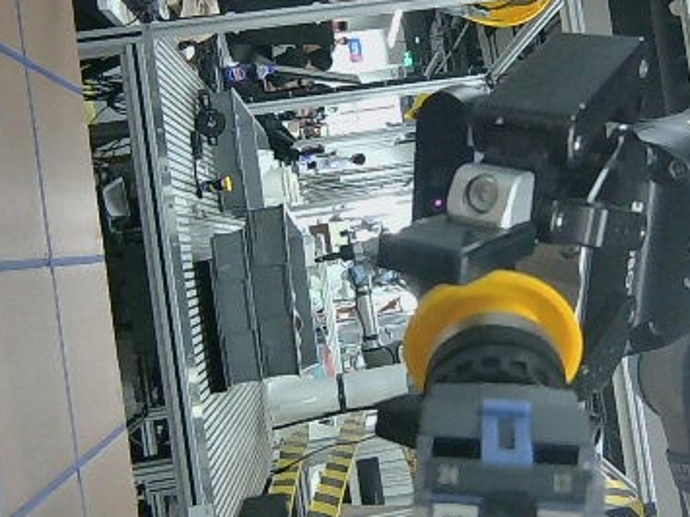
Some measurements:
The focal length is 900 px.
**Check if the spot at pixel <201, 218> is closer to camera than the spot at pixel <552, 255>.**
nope

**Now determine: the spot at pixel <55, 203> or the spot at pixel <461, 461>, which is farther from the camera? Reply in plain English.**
It would be the spot at pixel <55, 203>.

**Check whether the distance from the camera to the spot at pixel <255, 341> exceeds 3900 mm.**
nope

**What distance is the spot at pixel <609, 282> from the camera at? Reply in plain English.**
Somewhere near 250 mm.

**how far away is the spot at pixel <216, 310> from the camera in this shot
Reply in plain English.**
Its depth is about 2063 mm.

